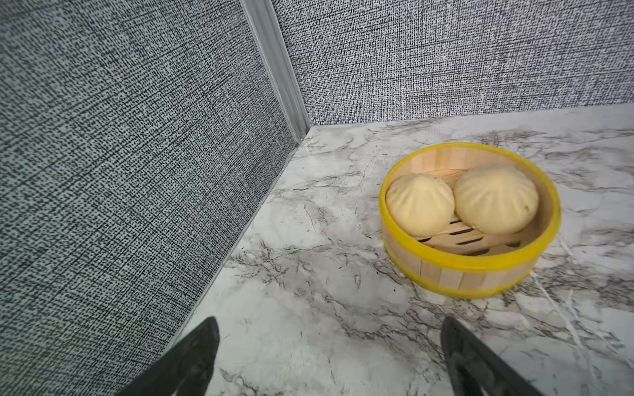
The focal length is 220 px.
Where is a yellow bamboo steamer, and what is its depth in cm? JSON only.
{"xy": [480, 263], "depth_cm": 17.8}
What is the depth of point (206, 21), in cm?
37.6
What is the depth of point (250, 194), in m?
0.469
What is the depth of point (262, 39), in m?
0.470
